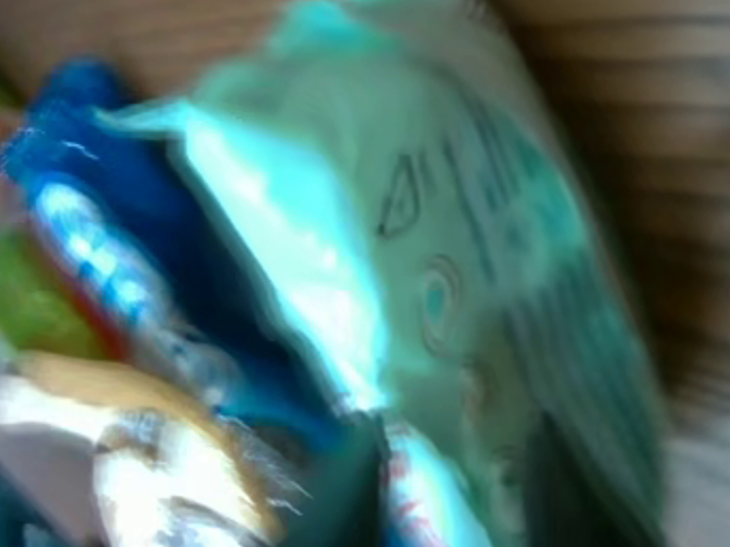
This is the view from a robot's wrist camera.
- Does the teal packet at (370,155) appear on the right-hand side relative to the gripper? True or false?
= False
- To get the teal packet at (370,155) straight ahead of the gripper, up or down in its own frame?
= up
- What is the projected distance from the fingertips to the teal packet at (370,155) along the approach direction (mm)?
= 13
